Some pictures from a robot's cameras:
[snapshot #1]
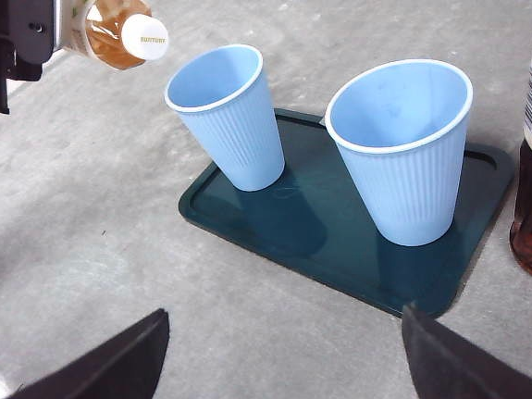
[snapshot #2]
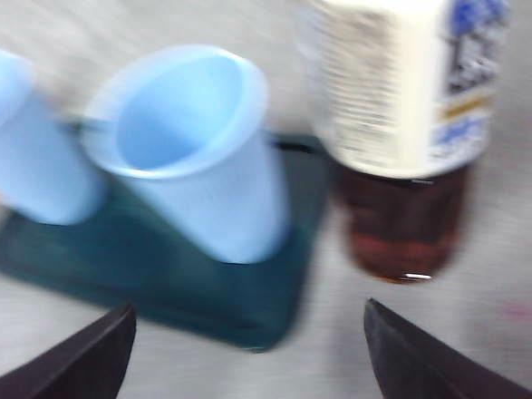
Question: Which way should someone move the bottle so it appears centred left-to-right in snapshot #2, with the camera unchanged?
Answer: Left.

